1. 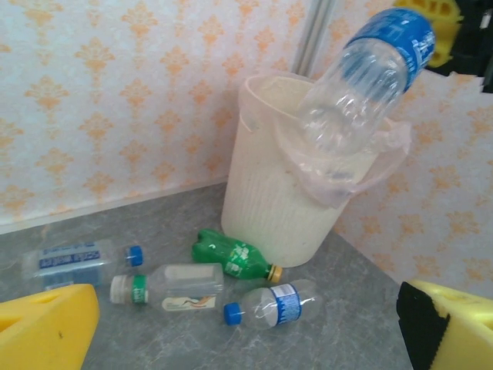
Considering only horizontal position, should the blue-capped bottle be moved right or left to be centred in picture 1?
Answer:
Right
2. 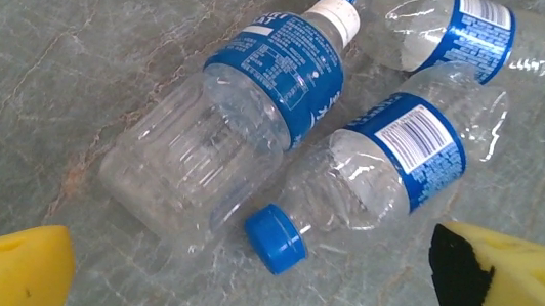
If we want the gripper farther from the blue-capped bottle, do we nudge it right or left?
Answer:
Left
